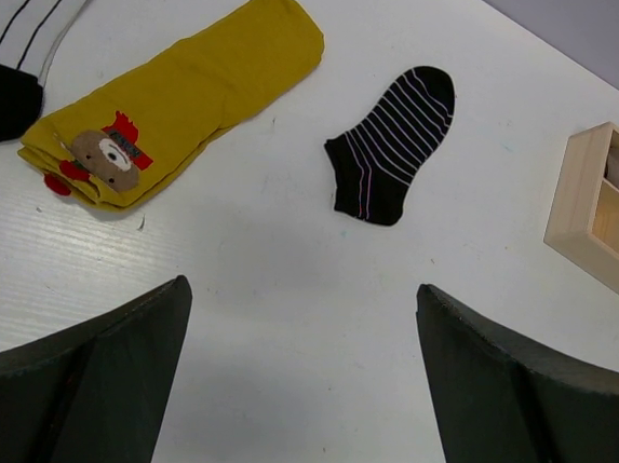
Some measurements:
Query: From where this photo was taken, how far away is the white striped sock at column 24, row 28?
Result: approximately 316 millimeters
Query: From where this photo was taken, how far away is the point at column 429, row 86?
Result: approximately 455 millimeters
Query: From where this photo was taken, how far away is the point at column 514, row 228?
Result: approximately 483 millimeters
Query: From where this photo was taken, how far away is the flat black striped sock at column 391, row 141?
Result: approximately 429 millimeters
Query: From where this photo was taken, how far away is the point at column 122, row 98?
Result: approximately 329 millimeters
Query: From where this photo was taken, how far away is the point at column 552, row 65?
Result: approximately 550 millimeters
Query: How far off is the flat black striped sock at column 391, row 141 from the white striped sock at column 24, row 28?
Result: approximately 320 millimeters
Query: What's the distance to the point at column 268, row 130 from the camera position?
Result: approximately 384 millimeters
